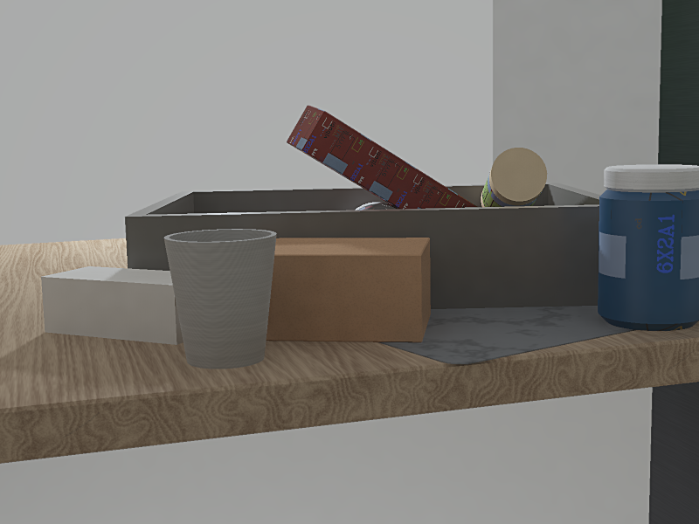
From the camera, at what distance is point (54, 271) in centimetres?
95.9

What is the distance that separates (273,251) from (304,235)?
5.68 inches

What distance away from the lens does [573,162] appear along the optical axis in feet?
17.38

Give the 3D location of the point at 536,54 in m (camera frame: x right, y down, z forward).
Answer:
(1.080, -1.196, 5.527)

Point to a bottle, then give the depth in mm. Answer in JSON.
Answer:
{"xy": [515, 179], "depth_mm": 817}

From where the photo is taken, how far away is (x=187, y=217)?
710 millimetres

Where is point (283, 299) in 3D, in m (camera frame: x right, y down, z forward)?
(-0.043, 0.024, 0.623)

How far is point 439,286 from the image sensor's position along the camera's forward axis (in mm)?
720

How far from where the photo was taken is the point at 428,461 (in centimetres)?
265.2

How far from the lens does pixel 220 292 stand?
55.0 centimetres

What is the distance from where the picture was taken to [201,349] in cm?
56.2

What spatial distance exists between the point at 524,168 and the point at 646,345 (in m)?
0.26

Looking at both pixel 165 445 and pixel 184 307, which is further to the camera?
pixel 165 445

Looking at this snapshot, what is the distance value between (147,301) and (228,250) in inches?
4.49

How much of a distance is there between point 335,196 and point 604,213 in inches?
14.34

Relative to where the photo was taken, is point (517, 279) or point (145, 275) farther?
point (517, 279)

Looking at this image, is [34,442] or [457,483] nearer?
[34,442]

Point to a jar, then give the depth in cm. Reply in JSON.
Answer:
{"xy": [649, 247], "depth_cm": 62.1}

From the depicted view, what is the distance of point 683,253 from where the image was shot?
62.1 centimetres
